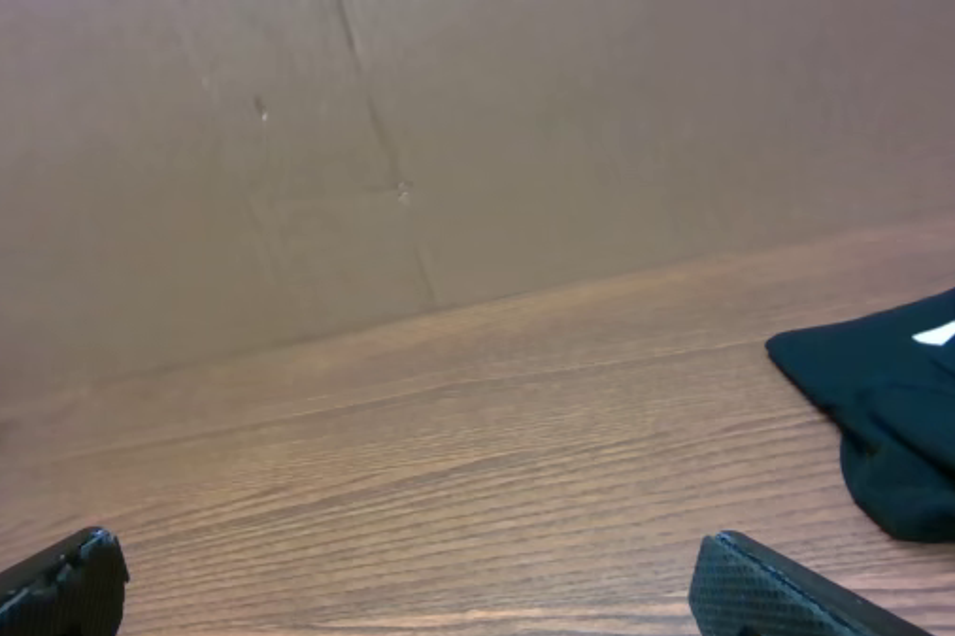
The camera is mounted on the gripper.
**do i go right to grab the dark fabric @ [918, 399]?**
yes

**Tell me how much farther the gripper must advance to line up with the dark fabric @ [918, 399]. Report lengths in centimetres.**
roughly 21.0 centimetres

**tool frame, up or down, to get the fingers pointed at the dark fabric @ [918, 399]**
down

